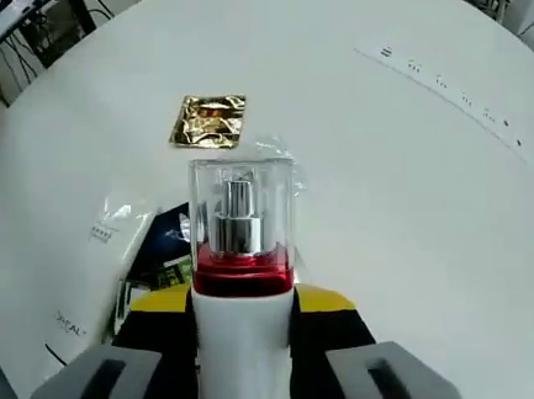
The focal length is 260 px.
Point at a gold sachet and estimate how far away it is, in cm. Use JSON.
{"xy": [210, 121], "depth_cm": 24.4}
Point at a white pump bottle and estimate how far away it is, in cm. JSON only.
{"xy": [242, 283], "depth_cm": 8.5}
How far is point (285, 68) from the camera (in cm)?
27.5
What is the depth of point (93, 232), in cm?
18.0
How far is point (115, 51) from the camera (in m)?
0.340
